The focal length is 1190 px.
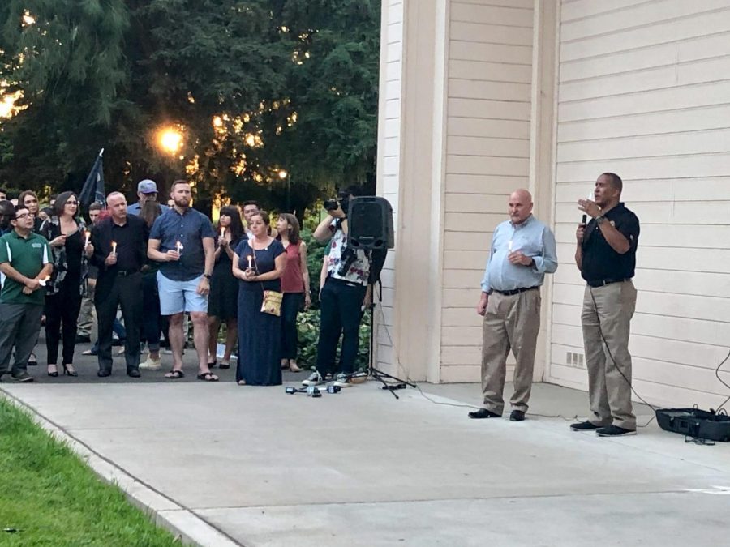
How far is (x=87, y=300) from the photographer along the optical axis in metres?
14.9

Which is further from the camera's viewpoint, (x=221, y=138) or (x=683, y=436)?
(x=221, y=138)

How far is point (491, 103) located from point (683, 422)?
4.19 metres

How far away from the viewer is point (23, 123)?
88.8 ft

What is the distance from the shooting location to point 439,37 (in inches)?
460

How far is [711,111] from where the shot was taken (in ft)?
32.3

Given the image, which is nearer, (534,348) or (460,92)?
(534,348)

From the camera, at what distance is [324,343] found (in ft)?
38.1

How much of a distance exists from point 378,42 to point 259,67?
3.16 m

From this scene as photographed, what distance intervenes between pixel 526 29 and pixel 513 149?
1219mm

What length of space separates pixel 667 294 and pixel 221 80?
17.0 m

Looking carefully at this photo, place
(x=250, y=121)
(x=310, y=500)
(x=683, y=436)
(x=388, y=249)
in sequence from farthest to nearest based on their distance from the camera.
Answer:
1. (x=250, y=121)
2. (x=388, y=249)
3. (x=683, y=436)
4. (x=310, y=500)

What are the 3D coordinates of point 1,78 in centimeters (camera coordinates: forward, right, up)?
(2669, -817, 439)

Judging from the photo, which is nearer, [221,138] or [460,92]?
[460,92]

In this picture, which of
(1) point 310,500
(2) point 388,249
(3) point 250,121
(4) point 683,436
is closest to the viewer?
(1) point 310,500

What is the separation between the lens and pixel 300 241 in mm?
13047

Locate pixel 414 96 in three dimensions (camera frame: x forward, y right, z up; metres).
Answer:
(11.70, 0.49, 1.75)

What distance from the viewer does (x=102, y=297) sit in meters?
11.7

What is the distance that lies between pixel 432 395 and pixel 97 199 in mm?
7171

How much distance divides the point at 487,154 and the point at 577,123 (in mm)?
922

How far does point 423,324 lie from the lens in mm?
11781

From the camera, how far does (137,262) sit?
1168 centimetres

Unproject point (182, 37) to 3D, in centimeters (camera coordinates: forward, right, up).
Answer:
(2578, -397, 512)
